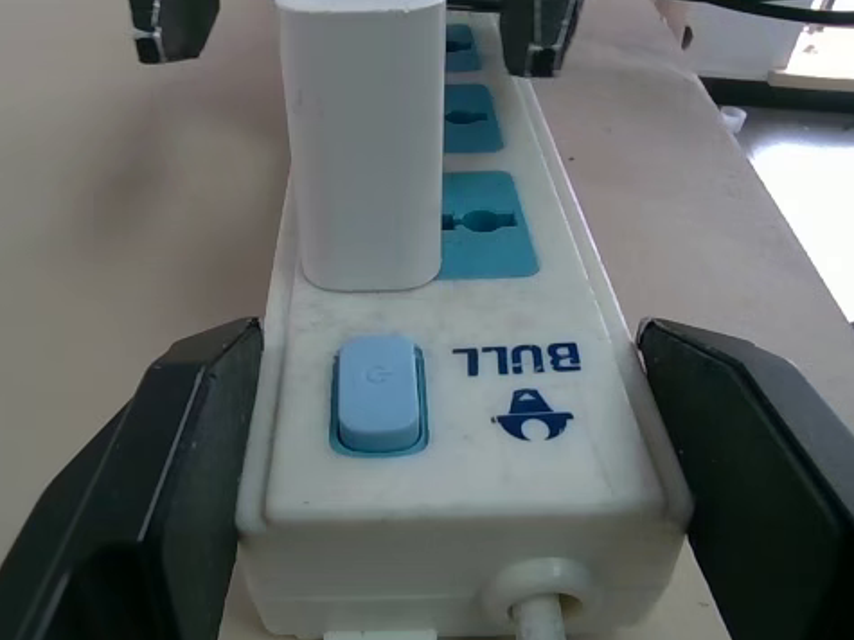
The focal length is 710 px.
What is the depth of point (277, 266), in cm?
12.7
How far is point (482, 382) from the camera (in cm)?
10.2
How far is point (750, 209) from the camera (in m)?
0.197
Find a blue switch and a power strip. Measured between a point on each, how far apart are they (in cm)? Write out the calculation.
Blue switch: pixel (378, 380), depth ≈ 9.8 cm
Power strip: pixel (538, 484), depth ≈ 8.8 cm
Offset in the image plane ≈ 2.3 cm
Depth offset = 9.8 - 8.8 = 1.0 cm
Distance = √(offset in the image plane² + depth offset²) = √(2.3² + 1.0²) = 2.5 cm
